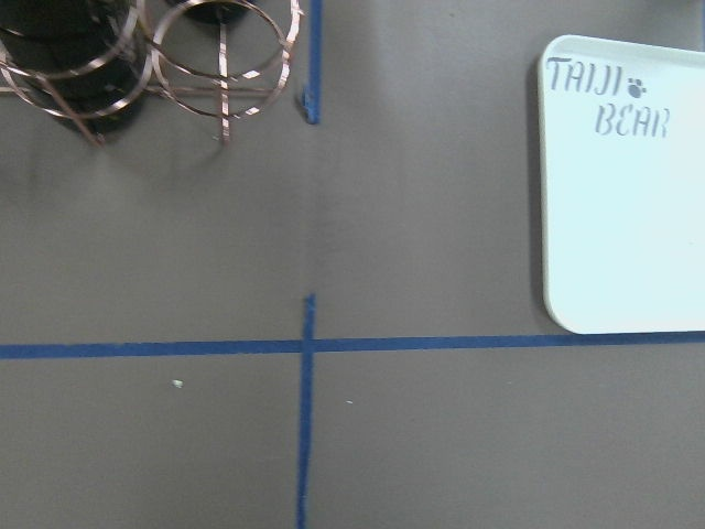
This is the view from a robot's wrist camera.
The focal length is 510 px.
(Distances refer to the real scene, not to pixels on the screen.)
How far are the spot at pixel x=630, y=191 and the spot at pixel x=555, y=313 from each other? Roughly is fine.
5 inches

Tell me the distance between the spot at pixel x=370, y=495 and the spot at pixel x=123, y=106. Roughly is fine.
14 inches

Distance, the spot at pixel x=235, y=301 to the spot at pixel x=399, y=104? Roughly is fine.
9 inches

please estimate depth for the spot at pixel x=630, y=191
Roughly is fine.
19 inches

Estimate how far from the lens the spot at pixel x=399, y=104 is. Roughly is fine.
18 inches

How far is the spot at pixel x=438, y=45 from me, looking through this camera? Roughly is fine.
18 inches

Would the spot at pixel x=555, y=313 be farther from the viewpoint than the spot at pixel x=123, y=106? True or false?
True

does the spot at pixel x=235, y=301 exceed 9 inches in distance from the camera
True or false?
True

